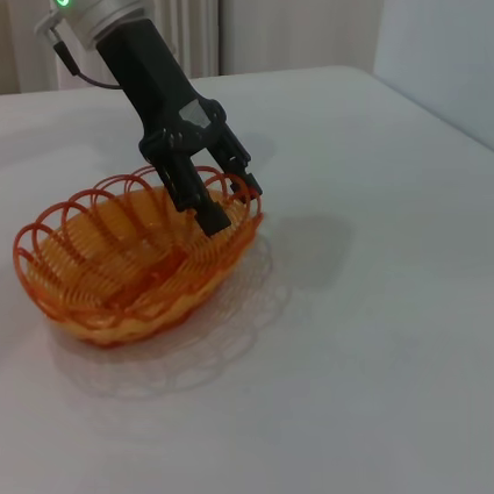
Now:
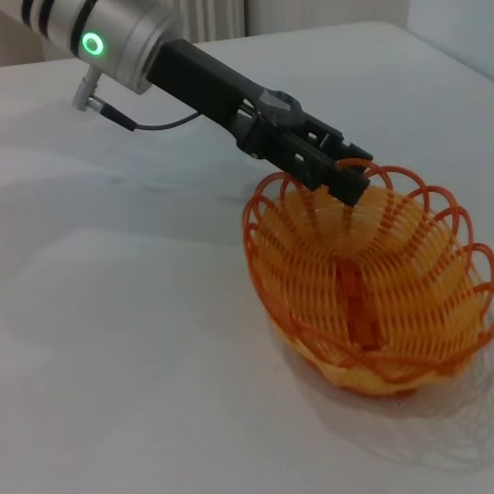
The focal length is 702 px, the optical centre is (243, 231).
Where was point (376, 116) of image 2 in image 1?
[343, 155]
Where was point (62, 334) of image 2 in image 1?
[41, 355]
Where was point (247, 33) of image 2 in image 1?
[220, 69]
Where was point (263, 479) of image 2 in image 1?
[232, 493]
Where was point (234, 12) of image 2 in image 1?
[208, 48]
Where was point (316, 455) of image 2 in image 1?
[282, 471]
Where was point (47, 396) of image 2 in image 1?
[26, 414]
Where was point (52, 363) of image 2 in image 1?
[32, 382]
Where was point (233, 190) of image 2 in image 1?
hidden
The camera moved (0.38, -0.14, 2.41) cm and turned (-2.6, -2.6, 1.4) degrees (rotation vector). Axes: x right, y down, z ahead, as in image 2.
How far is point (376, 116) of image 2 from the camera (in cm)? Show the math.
Same point in image 1: (343, 155)
Lens distortion: small
With the camera's turn undone = (343, 155) rotated by (2.6, 2.6, -1.4) degrees = (374, 119)
Parallax in y = 119 − 116 = 3 px, too small to triangulate
Estimated depth ≈ 60.0 cm
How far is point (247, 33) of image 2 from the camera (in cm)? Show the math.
Same point in image 1: (220, 69)
Lens distortion: small
With the camera's turn undone = (220, 69) rotated by (2.6, 2.6, -1.4) degrees = (247, 35)
Parallax in y = 35 − 33 = 2 px, too small to triangulate
Estimated depth ≈ 196.4 cm
